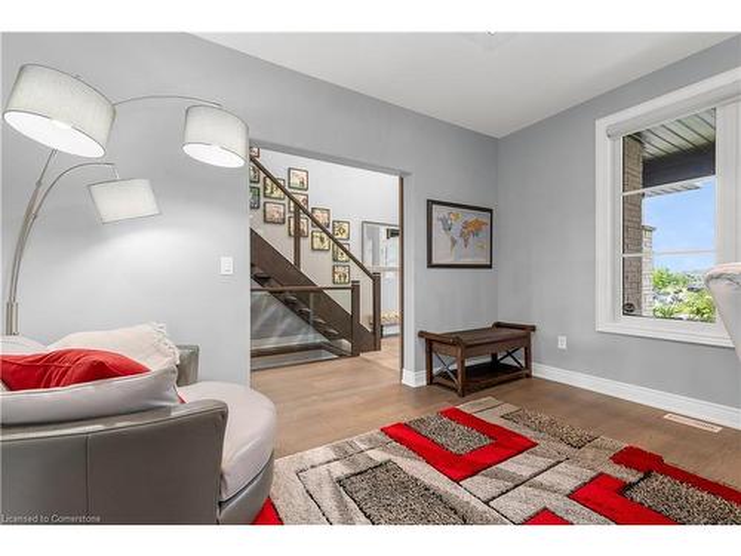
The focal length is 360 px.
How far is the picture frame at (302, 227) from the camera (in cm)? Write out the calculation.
Edges: (286, 226), (309, 226)
True size ≈ 30.8 cm
Apparent size = 309 - 286 = 23 px
Distance = focal length * true size / apparent size = 360 * 30.8 / 23 = 482.1 cm
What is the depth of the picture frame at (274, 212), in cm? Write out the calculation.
Edges: (274, 201), (274, 224)
True size ≈ 30.6 cm
Apparent size = 224 - 201 = 23 px
Distance = focal length * true size / apparent size = 360 * 30.6 / 23 = 479.0 cm
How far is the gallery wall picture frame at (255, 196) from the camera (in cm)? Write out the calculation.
Edges: (255, 186), (255, 210)
True size ≈ 32.3 cm
Apparent size = 210 - 186 = 24 px
Distance = focal length * true size / apparent size = 360 * 32.3 / 24 = 484.5 cm
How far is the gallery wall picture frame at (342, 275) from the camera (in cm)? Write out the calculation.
Edges: (341, 263), (341, 284)
True size ≈ 29.0 cm
Apparent size = 284 - 263 = 21 px
Distance = focal length * true size / apparent size = 360 * 29.0 / 21 = 497.1 cm
